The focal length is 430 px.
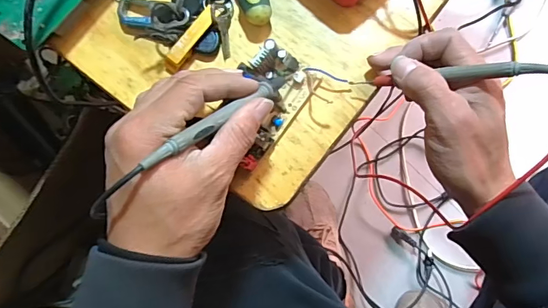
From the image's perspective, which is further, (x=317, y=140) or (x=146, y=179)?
(x=317, y=140)

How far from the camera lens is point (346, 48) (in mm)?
354

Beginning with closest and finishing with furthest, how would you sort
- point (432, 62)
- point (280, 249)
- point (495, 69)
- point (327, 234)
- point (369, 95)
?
1. point (495, 69)
2. point (432, 62)
3. point (369, 95)
4. point (280, 249)
5. point (327, 234)

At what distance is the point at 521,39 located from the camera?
0.861 m

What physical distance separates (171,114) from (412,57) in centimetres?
17.0

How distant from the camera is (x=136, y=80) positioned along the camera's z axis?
0.379 m

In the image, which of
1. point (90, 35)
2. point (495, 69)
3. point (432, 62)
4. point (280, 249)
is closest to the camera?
point (495, 69)

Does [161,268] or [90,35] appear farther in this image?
[90,35]

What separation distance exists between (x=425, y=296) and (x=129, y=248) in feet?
2.293

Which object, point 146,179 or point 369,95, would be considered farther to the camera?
point 369,95

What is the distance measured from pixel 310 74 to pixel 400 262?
2.053ft

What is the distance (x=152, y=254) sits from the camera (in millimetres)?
274

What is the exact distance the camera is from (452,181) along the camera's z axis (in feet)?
0.926

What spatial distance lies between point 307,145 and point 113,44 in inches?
7.28

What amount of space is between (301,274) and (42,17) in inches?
12.38

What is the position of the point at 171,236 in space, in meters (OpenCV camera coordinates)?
(-0.058, 0.048, 0.273)

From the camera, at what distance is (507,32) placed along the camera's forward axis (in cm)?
84.1

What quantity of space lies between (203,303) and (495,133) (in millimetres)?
288

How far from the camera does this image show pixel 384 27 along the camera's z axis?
1.147 ft

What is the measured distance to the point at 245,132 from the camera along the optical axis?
28.7cm

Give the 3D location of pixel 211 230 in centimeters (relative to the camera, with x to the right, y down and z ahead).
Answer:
(-3.7, 4.8, 29.1)

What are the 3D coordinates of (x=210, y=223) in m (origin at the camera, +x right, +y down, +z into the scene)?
(-0.037, 0.043, 0.284)

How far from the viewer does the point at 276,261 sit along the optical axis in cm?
42.0
